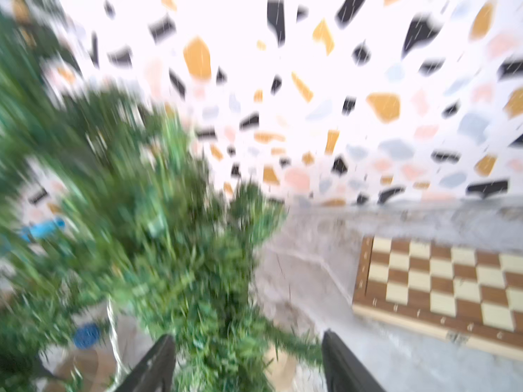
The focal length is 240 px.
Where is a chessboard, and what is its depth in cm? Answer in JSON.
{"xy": [508, 305], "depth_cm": 28.7}
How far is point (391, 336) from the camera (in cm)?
33.2
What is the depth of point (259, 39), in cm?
37.3
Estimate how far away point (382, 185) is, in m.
0.483
